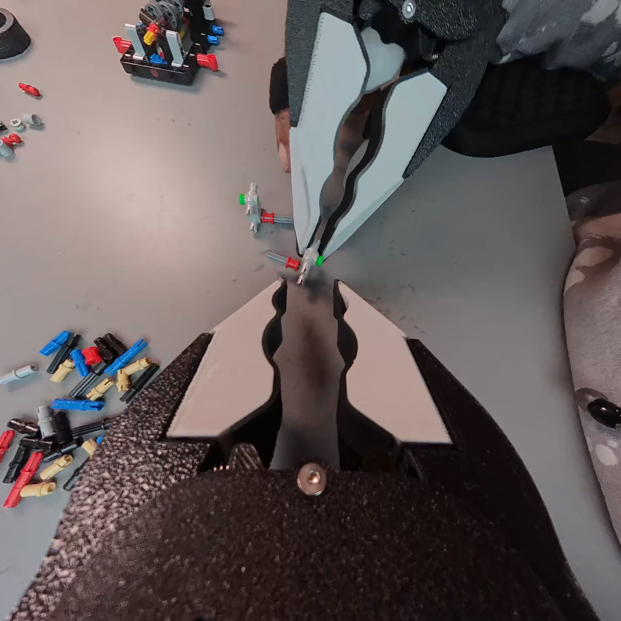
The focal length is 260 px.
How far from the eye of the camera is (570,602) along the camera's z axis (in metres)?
0.041

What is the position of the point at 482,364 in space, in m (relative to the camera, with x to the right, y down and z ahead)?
(0.109, 0.034, 0.164)

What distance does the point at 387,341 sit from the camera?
9.3 cm

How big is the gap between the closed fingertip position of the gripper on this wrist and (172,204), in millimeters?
121

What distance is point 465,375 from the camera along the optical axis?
16.1 centimetres

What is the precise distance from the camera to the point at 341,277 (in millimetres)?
177

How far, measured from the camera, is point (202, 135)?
20.8 centimetres

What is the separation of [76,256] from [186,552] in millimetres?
198

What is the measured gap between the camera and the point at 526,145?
8.59 inches

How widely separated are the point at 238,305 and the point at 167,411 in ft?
0.338

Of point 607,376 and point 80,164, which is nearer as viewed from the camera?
point 607,376

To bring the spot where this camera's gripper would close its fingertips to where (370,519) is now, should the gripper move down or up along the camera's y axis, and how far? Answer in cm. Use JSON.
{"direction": "down", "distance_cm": 5.1}

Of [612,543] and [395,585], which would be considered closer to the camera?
[395,585]

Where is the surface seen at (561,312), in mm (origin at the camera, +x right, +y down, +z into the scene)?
(172, 1, 179)

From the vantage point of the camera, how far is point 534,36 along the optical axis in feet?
0.639

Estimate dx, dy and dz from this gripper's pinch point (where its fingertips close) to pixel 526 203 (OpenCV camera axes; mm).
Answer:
(171, -71, 54)

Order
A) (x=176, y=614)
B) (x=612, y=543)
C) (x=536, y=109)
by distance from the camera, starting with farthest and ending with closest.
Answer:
(x=536, y=109) > (x=612, y=543) > (x=176, y=614)

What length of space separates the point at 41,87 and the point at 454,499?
14.49 inches

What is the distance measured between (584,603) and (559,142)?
0.321 metres

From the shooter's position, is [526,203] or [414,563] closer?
[414,563]

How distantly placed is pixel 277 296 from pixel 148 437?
0.073 meters

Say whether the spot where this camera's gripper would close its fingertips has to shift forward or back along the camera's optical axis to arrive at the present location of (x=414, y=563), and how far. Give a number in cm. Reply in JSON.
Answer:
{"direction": "back", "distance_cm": 11.1}

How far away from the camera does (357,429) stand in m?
0.071

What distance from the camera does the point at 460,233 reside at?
194 millimetres

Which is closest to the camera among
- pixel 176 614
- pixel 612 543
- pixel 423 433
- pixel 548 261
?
pixel 176 614

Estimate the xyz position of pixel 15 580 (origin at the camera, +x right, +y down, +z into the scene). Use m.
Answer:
(-0.133, 0.122, 0.117)

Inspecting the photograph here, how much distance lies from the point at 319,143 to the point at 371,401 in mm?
119
